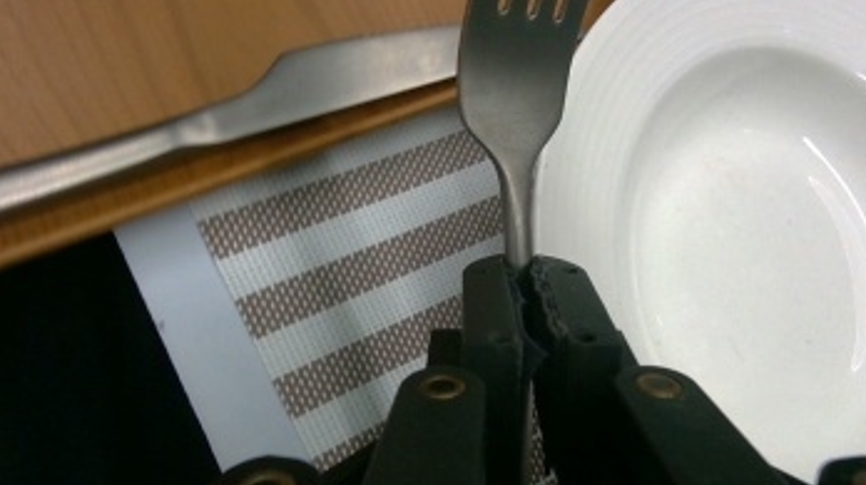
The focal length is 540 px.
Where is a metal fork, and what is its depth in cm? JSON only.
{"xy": [513, 83], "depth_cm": 9.8}
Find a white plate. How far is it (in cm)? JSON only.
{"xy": [792, 220], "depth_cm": 19.6}
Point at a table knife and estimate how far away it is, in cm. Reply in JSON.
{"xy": [257, 108], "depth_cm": 14.1}
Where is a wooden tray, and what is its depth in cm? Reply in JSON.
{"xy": [135, 33], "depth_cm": 13.7}
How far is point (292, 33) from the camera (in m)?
0.150
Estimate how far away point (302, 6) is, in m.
0.153
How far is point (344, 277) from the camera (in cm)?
14.8
